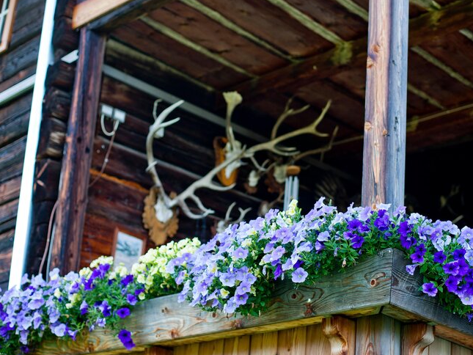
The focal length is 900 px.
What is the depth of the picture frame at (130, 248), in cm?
724.2
